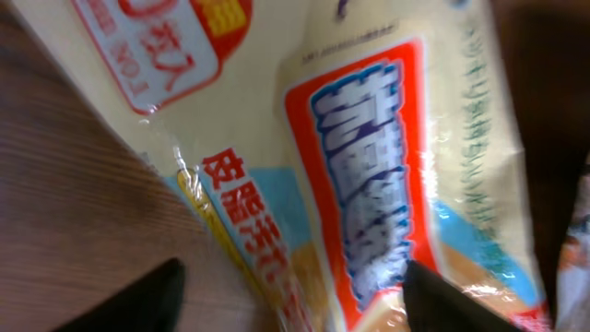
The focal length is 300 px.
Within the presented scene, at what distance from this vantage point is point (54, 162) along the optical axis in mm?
97

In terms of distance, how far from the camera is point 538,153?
148 mm

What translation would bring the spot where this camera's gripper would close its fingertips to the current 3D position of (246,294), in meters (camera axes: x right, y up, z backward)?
(-0.020, -0.021, -0.034)

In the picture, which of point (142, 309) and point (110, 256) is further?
point (110, 256)

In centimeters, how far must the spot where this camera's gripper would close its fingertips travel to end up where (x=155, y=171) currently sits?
5.9

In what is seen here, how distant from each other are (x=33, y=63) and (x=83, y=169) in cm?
3.5

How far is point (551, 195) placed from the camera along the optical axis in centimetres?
15.7

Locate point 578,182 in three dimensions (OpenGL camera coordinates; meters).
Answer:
(0.154, -0.009, -0.159)

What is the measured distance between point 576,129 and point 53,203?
0.763ft

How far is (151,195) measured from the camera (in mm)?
108

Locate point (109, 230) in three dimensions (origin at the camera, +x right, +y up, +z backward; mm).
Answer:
(-66, -23, -107)

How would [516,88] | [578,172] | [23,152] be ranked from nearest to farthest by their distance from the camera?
[23,152]
[516,88]
[578,172]

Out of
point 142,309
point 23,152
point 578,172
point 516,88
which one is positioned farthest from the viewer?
point 578,172

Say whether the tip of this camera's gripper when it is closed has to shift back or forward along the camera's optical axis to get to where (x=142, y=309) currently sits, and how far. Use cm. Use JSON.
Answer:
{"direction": "back", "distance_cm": 2.5}

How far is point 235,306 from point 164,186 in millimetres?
61

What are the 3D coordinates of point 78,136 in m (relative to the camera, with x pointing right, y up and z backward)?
(-0.070, 0.009, -0.097)

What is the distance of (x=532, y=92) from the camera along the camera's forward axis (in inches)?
5.44

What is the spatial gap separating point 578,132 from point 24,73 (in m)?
0.23

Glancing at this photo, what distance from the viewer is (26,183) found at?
0.10 metres

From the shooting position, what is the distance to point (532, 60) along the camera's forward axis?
0.439 feet

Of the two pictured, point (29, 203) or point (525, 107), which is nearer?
point (29, 203)

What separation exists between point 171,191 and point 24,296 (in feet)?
0.21

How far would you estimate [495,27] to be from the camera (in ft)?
0.41

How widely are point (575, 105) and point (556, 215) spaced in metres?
0.06

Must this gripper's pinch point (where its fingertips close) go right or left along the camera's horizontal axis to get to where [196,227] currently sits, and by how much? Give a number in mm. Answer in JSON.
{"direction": "left", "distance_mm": 37}

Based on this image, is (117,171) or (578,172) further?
(578,172)

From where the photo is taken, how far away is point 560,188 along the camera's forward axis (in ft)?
0.52
